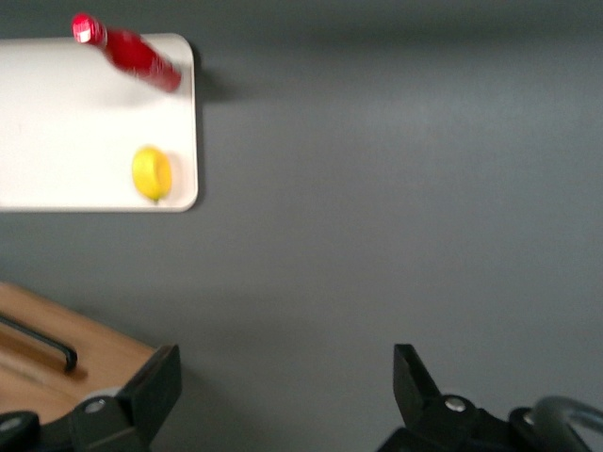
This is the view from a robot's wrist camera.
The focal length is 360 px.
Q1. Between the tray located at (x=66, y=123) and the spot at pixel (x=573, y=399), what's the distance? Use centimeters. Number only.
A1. 92.4

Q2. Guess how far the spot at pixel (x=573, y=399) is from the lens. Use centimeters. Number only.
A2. 57.1

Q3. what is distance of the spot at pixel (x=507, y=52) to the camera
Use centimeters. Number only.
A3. 51.5

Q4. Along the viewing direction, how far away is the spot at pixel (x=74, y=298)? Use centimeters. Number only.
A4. 61.9

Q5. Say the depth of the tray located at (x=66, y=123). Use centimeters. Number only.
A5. 58.1

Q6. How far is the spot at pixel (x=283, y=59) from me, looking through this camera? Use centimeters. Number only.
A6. 54.2

